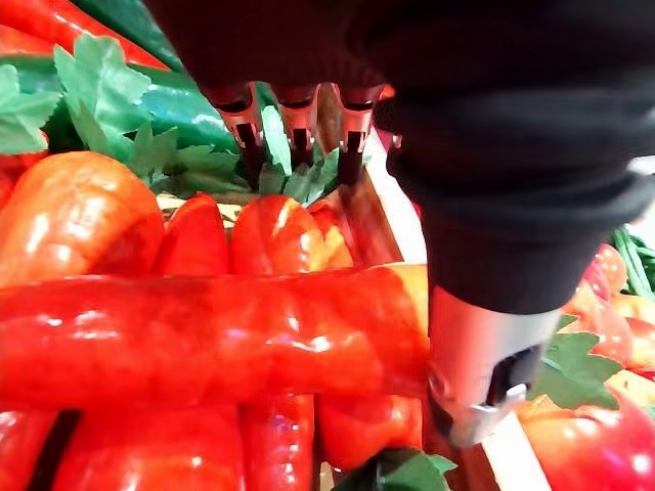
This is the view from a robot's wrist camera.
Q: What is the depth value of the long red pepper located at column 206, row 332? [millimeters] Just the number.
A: 75
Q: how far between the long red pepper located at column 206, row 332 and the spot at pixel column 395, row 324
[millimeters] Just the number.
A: 48
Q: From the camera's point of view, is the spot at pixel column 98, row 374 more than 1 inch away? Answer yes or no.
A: yes
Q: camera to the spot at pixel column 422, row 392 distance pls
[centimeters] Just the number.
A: 8.7
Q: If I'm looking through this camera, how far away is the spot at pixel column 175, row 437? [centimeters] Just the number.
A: 7.7
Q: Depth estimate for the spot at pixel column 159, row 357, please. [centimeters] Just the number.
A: 7.1
